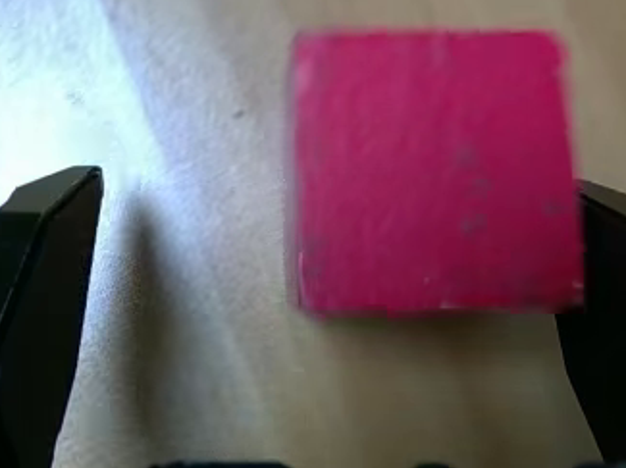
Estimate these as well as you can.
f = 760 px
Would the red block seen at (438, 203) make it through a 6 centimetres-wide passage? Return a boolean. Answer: True
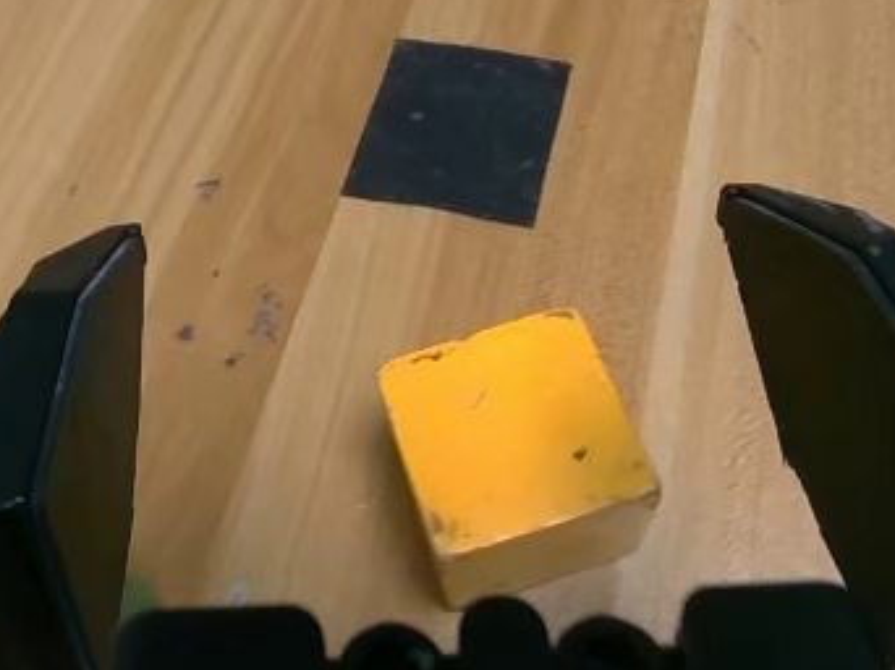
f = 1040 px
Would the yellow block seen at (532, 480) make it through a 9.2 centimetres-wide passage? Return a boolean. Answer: True
